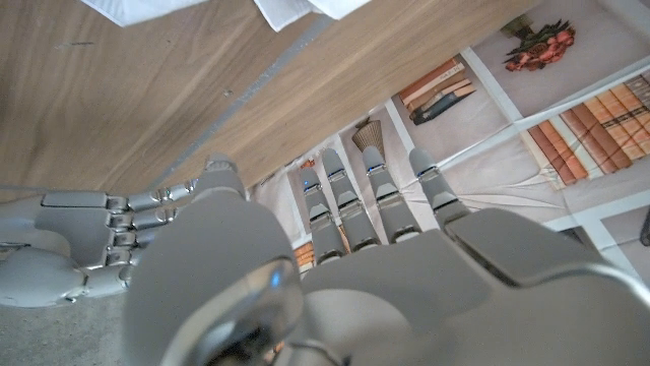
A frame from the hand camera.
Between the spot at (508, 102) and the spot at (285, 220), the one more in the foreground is the spot at (508, 102).
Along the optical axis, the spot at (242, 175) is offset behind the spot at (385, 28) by 11 inches.
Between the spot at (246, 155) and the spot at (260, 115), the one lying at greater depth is the spot at (246, 155).
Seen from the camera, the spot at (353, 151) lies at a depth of 22 inches.
